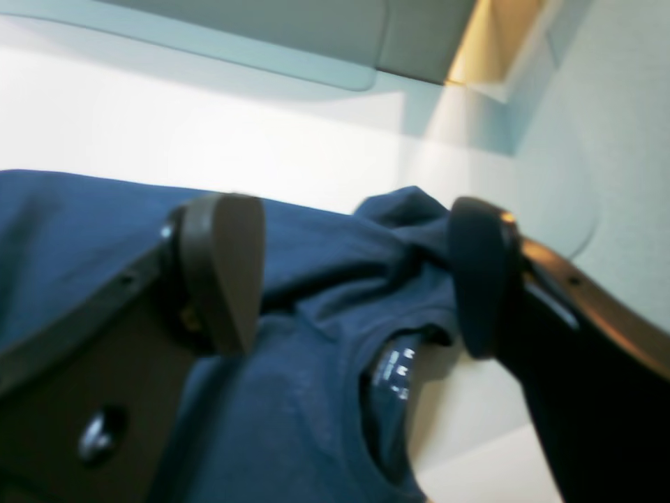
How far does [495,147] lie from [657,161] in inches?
10.08

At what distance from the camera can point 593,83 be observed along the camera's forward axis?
33.8 centimetres

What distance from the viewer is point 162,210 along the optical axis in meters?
0.34

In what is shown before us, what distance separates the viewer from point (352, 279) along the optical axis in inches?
13.08

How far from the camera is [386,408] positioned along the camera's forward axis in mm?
268

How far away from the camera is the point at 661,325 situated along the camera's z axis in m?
0.22

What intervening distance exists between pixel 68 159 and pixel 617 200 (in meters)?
0.47

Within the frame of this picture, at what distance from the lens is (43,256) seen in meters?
0.31

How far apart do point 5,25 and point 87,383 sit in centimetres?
60.6

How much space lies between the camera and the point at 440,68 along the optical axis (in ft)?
1.75

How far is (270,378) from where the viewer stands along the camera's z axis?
0.938 feet

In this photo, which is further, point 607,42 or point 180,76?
point 180,76

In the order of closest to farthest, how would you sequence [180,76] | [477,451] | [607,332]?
[607,332] → [477,451] → [180,76]

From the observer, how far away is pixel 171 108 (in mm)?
434

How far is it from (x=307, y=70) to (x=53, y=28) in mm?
308

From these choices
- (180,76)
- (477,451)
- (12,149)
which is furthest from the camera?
(180,76)

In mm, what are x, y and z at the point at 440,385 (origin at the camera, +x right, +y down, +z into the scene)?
(85, 108, 304)

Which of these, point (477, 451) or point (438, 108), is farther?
point (438, 108)

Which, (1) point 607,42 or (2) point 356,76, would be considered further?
(2) point 356,76

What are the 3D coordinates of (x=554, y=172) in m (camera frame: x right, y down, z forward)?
(0.223, -0.080, 0.376)

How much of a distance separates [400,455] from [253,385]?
0.12 m

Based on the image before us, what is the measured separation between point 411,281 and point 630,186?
0.606ft

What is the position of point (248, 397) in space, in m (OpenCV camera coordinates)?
(-0.061, 0.104, 0.276)
